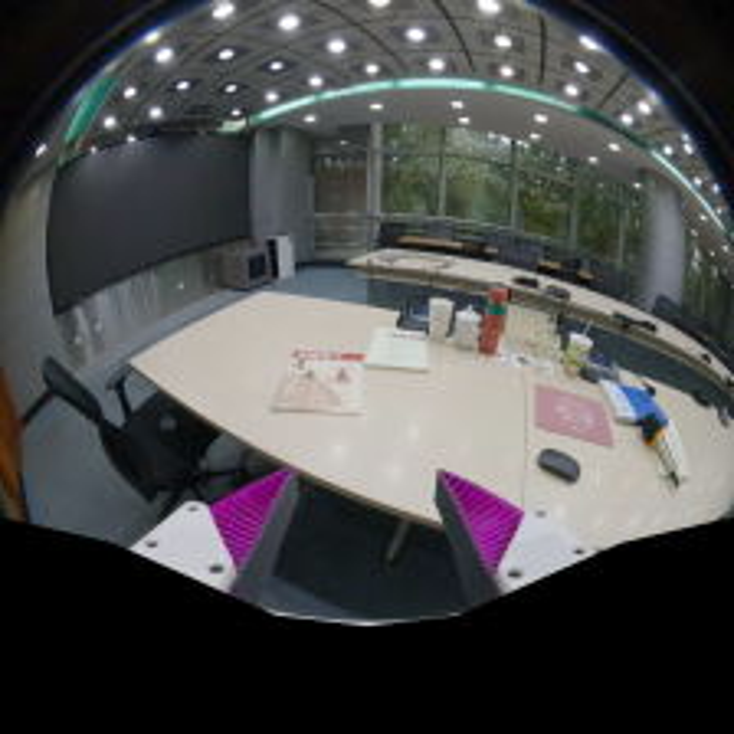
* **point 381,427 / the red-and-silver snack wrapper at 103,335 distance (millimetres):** Can't see any red-and-silver snack wrapper
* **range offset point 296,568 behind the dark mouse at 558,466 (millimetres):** 481
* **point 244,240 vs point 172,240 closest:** point 172,240
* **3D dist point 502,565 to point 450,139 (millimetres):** 5737
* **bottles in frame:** Yes
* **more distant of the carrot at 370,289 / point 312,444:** Not in the image
